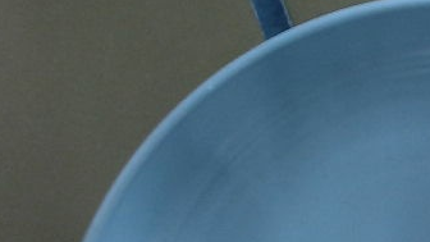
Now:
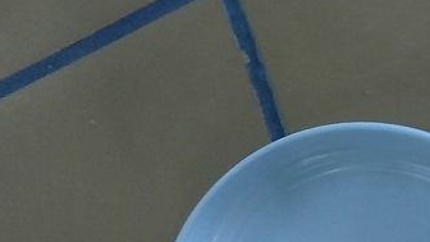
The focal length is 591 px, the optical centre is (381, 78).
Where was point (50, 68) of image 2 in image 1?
out of view
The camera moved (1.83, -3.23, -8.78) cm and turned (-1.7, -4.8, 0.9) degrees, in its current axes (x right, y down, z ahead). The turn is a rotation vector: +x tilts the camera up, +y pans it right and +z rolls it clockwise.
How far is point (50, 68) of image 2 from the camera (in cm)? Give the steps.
Same point in image 1: out of view, so can't triangulate
Estimated depth ≈ 29.6 cm
